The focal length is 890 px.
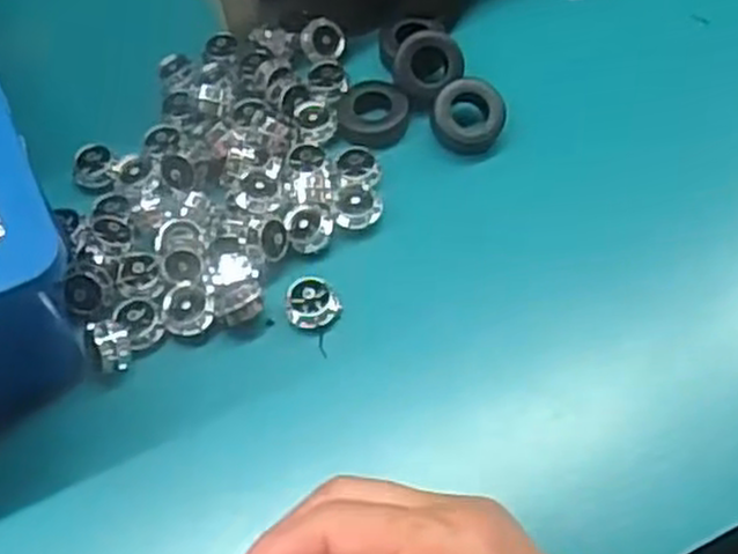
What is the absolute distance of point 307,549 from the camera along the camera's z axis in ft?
0.895

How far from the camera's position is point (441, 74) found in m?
0.495

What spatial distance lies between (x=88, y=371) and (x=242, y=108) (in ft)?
0.554

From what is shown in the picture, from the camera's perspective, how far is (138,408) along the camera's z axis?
0.416 m

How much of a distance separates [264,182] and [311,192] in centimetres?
2.6

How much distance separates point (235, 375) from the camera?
16.76 inches

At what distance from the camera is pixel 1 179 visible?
0.341 meters

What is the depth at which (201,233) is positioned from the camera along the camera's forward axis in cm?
44.4

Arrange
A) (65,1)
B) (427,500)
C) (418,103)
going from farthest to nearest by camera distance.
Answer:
(65,1) → (418,103) → (427,500)

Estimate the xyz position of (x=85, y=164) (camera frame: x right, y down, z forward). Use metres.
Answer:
(-0.154, -0.061, 0.477)

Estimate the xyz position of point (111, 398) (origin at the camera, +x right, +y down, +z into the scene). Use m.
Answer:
(-0.120, 0.057, 0.413)

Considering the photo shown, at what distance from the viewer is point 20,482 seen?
0.412 metres

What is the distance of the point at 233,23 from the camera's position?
0.523m

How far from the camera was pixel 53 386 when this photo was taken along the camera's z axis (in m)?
0.404

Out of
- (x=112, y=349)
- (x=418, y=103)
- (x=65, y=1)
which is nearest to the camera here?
(x=112, y=349)

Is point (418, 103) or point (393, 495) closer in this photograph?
point (393, 495)

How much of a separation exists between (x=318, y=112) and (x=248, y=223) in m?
0.092

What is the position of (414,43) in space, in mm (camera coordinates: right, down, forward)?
(25, -130, 496)

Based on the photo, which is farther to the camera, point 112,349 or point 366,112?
point 366,112

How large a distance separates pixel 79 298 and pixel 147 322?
0.036 m

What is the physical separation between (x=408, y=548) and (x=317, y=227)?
21.4 cm

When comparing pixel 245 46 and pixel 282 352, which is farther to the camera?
pixel 245 46

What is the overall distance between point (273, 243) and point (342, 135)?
0.092 meters
